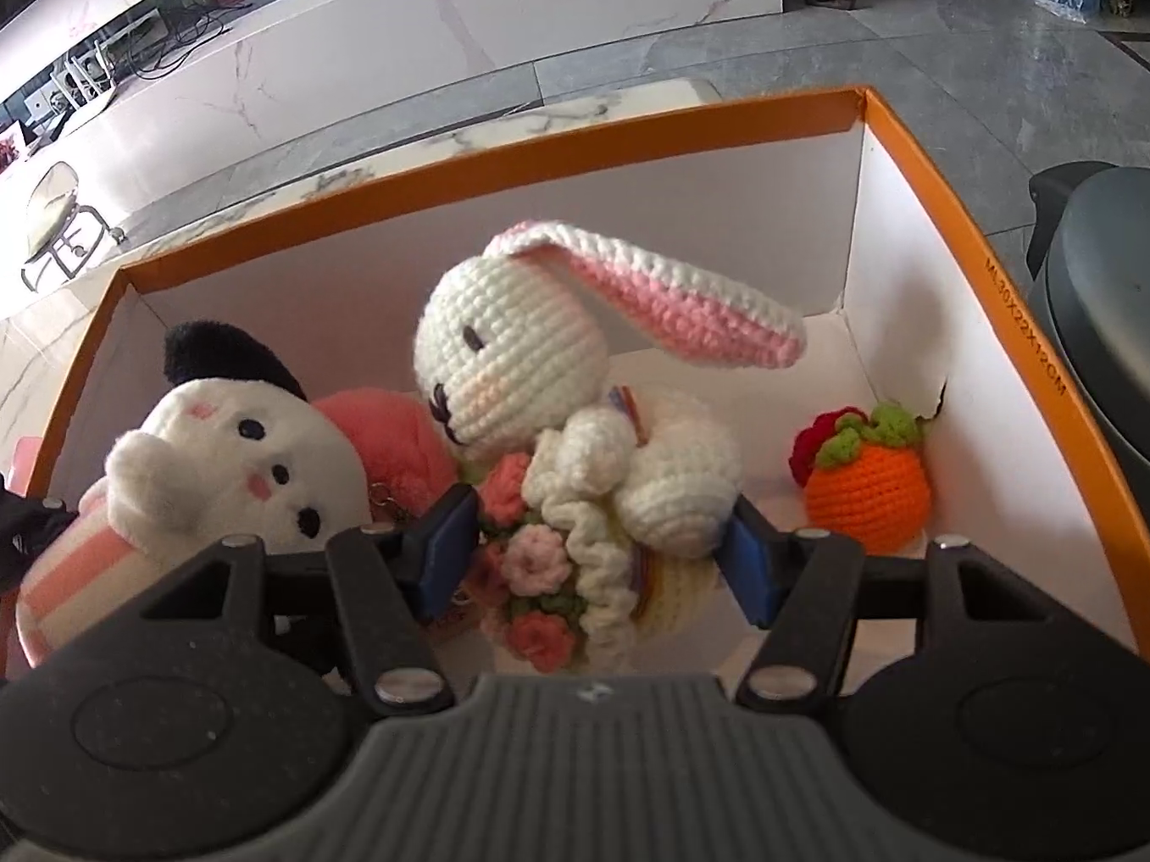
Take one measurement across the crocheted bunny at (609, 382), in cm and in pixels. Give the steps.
Physical span ≈ 7.3 cm
Edge pixels: (426, 307), (729, 432)
Span in the image = sqrt((729 - 426)^2 + (432 - 307)^2) = 328 px
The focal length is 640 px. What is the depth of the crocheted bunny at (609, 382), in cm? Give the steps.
Distance from the camera = focal length * physical span / span in the image = 640 * 7.3 / 328 = 14.2 cm
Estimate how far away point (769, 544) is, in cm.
10.1
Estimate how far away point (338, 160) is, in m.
1.29
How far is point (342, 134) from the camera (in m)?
1.36
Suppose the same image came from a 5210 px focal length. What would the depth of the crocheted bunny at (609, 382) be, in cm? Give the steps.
Distance from the camera = focal length * physical span / span in the image = 5210 * 7.3 / 328 = 116.0 cm
